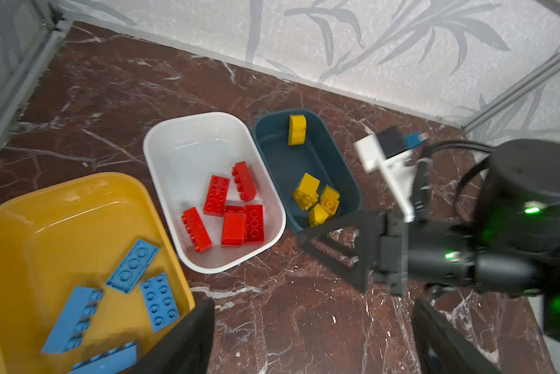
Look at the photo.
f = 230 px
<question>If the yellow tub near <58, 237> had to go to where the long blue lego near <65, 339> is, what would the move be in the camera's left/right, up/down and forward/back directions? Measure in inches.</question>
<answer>Right: 2.6 inches, then down: 3.8 inches, then back: 2.1 inches</answer>
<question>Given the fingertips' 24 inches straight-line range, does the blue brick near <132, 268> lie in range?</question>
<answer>Yes</answer>
